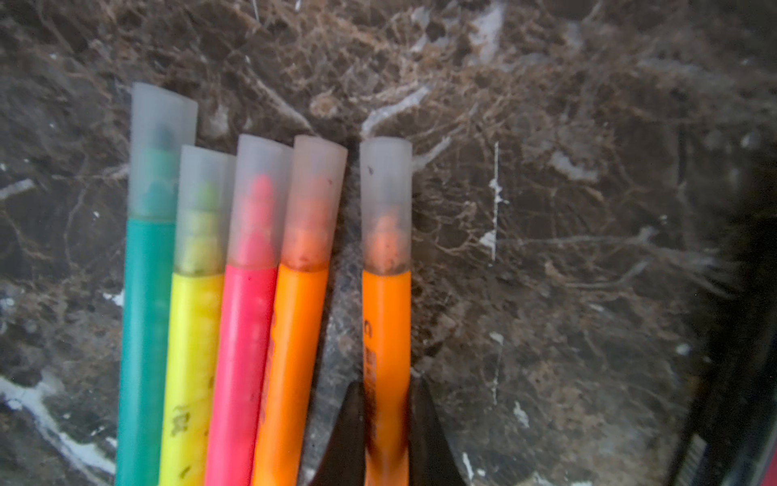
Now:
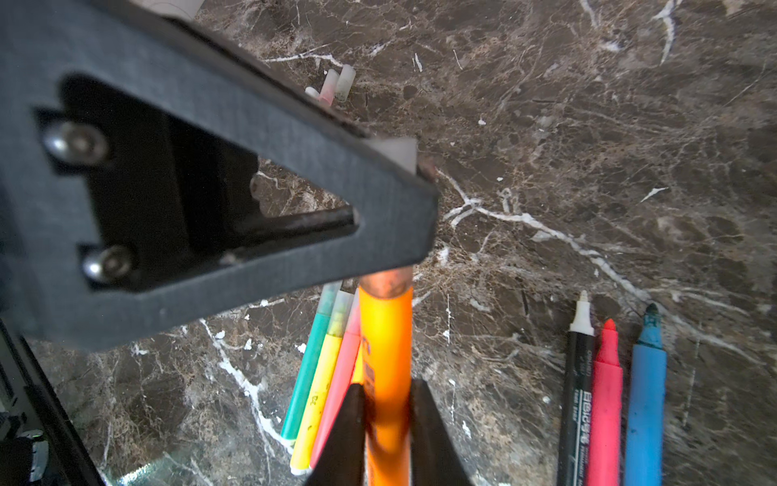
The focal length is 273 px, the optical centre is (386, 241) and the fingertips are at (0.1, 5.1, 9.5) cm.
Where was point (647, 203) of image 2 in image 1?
out of view
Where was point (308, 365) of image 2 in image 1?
[144, 341]
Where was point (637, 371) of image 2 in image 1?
out of view
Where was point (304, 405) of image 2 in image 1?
[159, 430]
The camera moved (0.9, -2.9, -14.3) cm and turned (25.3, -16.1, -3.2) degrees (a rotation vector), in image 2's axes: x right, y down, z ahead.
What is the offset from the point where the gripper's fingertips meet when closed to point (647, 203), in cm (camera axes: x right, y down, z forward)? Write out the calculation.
Same point in image 1: out of view, so can't triangulate
Estimated depth ≈ 19.2 cm
Right of the camera ≈ 18.4 cm
Down from the camera ≈ -2.5 cm
From the fingertips = (right, down, depth) − fingertips = (18.4, -2.5, 19.2) − (0.1, 5.1, 9.5) = (18.3, -7.6, 9.7) cm
Between the fingers? no
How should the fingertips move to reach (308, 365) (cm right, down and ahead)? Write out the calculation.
Same point in image 1: (144, 341)
Lens distortion: small
Without the rotation = (144, 341) rotated by (-25.3, 16.1, 3.2) degrees = (206, 458)
Disparity in x = 206 − 308 = -102 px
Pixels from centre = 206 − 386 = -180 px
Depth = (focal length × move right − pixels from centre × move ahead) ÷ disparity = (273 × 0.9 − (-180) × (-14.3)) ÷ (-102) = (245.7 − 2574) ÷ (-102) = -2328.3 ÷ (-102) = 22.8 cm
Right of the camera ≈ -6.5 cm
Down from the camera ≈ 9.6 cm
From the fingertips = (right, down, depth) − fingertips = (-6.5, 9.6, 22.8) − (0.1, 5.1, 9.5) = (-6.6, 4.5, 13.3) cm
Between the fingers? no
